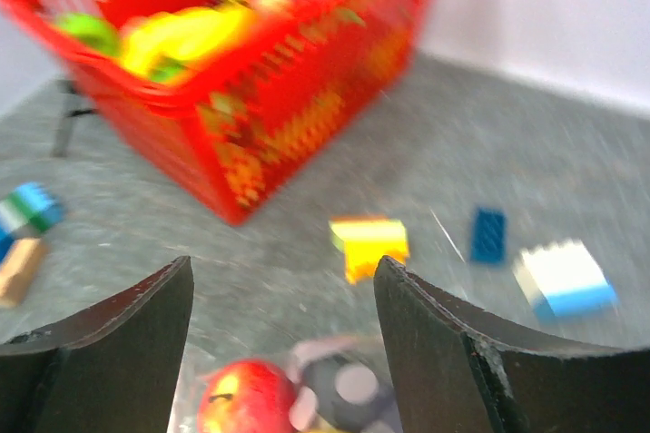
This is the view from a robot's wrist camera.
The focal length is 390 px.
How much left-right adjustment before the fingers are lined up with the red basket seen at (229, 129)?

Left by 5.1 cm

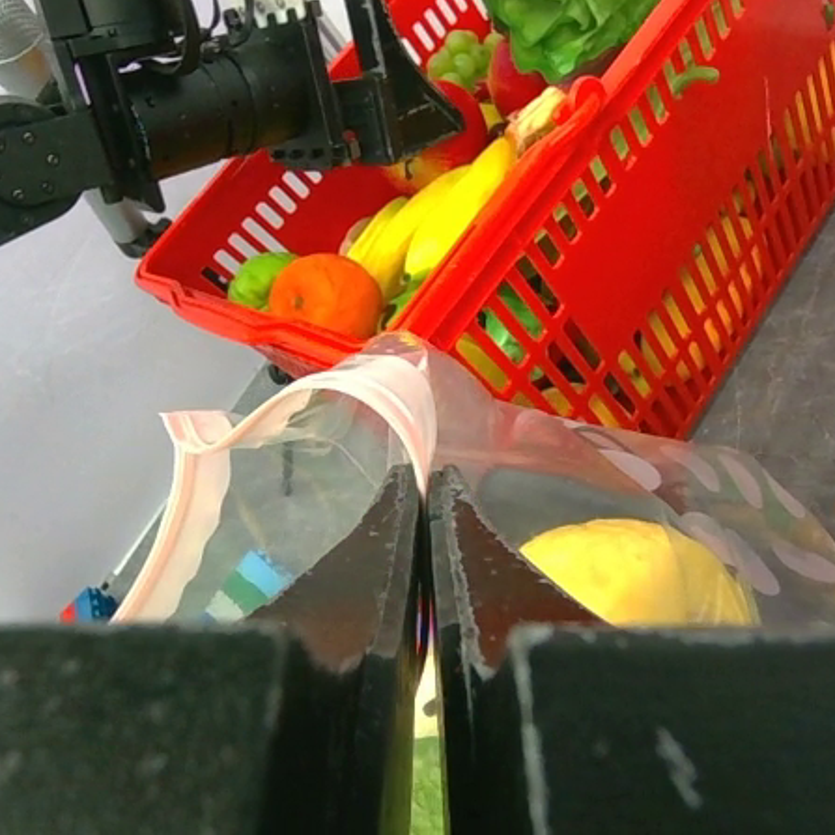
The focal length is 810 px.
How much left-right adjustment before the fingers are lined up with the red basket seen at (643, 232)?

Right by 10.8 cm

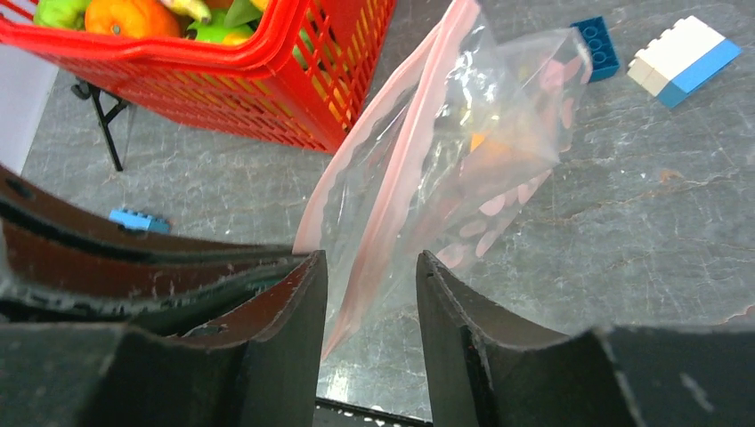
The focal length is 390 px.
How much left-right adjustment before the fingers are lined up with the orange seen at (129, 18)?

Left by 20.0 cm

